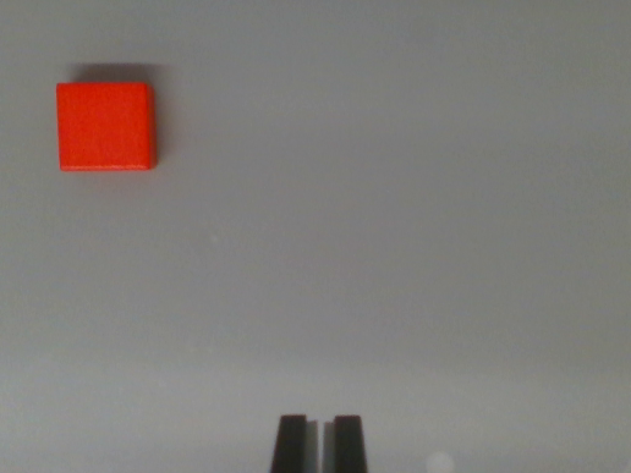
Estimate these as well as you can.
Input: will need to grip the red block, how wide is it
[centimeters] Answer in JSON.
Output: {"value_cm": 4.8}
